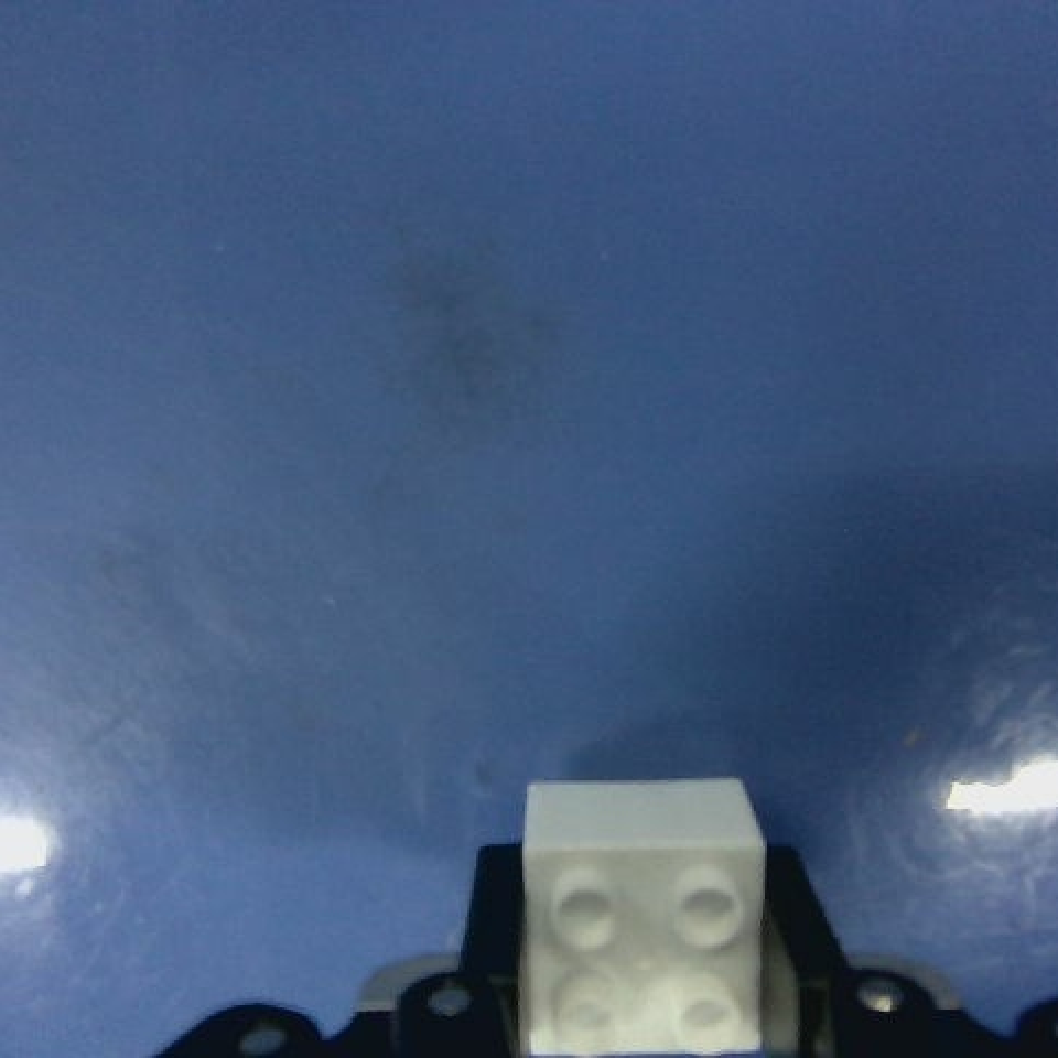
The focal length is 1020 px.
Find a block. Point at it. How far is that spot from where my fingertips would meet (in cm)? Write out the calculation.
Where the fingertips would meet: at (647, 899), depth: about 16.0 cm
Block: at (642, 871), depth: about 13.8 cm
Forward = object depth - fingertip depth = 13.8 - 16.0 = -2.2 cm
Right of the fingertips: about -0.2 cm
Down from the fingertips: about -1.2 cm
Distance = sqrt(forward^2 + right^2 + down^2) = sqrt((-2.2)^2 + (-0.2)^2 + (-1.2)^2) = 2.5 cm
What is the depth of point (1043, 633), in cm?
15.3
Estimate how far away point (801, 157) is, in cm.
14.6
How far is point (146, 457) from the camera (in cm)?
15.8
